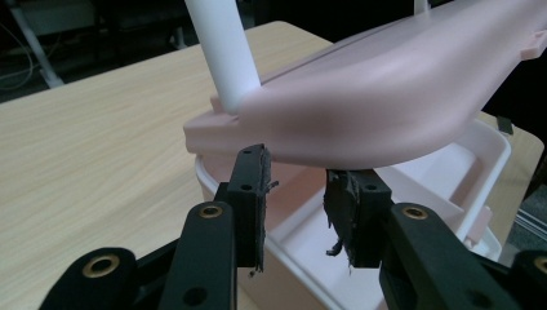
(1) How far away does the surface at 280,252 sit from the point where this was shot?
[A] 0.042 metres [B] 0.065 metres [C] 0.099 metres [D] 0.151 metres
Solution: D
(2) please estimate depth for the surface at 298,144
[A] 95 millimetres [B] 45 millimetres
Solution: A
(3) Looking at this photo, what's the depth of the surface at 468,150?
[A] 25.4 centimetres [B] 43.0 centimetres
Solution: A
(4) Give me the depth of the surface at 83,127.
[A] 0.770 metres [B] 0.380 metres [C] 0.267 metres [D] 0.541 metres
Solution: B
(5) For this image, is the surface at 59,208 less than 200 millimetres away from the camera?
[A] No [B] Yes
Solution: A
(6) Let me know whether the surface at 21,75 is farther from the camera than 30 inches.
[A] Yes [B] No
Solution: A
